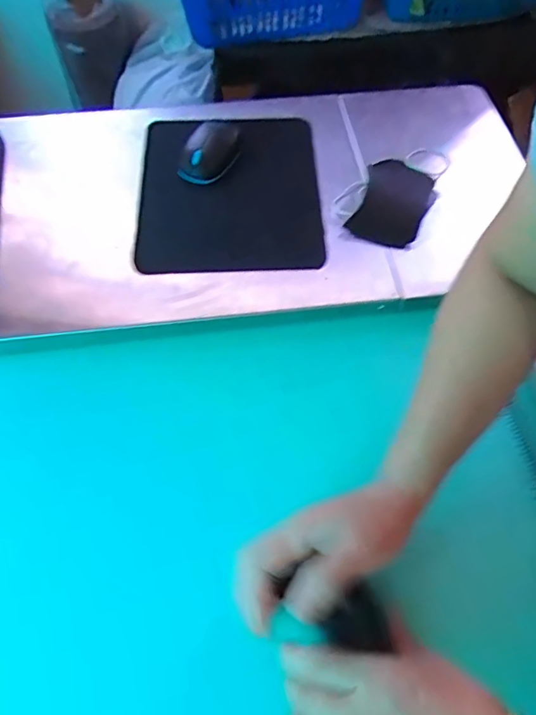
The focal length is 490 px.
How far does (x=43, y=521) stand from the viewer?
0.479 metres

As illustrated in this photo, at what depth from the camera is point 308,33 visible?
3.191ft

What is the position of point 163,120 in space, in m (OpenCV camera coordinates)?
(-0.137, -0.312, 0.646)

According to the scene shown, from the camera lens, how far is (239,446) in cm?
53.1

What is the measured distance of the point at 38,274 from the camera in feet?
1.643

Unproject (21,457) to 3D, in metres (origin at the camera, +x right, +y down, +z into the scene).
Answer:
(-0.251, 0.102, 0.498)

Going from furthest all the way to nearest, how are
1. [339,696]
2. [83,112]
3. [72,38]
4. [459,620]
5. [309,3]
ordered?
[72,38] → [309,3] → [83,112] → [459,620] → [339,696]

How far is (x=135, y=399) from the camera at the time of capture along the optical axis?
51.1cm

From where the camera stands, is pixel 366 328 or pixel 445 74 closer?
pixel 366 328

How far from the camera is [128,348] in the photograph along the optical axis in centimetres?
50.3

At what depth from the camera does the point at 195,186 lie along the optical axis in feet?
1.881

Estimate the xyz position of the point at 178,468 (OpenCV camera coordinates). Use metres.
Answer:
(-0.093, 0.116, 0.514)

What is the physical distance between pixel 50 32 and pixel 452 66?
1012 millimetres

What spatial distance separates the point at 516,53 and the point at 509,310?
984mm

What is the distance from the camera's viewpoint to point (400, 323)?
0.523 metres

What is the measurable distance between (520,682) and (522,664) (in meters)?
0.013

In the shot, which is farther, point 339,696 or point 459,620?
point 459,620

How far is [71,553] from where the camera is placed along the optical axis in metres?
0.470

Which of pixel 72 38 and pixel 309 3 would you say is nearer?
pixel 309 3

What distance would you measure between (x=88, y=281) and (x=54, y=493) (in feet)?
0.708

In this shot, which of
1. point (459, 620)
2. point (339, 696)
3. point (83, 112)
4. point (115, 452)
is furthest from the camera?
point (83, 112)

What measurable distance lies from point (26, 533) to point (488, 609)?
0.426 m

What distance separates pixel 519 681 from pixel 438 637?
0.064 meters
